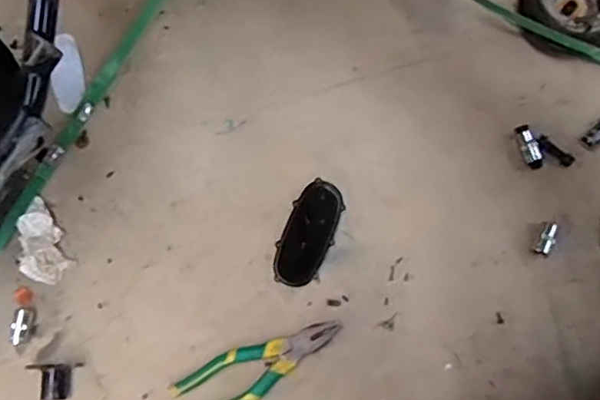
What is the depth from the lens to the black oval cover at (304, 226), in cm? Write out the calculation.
Opposite edges: (330, 183), (287, 286)
Actual size across the view ~ 13.3 cm
Size in pixels = sqrt((330 - 287)**2 + (286 - 183)**2) = 112 px
Focal length ~ 620 px
Distance = focal length * actual size / size in pixels = 620 * 13.3 / 112 = 73.6 cm
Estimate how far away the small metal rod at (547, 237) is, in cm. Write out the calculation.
Opposite edges: (555, 221), (539, 255)
Actual size across the view ~ 4.3 cm
Size in pixels = sqrt((555 - 539)**2 + (255 - 221)**2) = 38 px
Distance = focal length * actual size / size in pixels = 620 * 4.3 / 38 = 70.2 cm
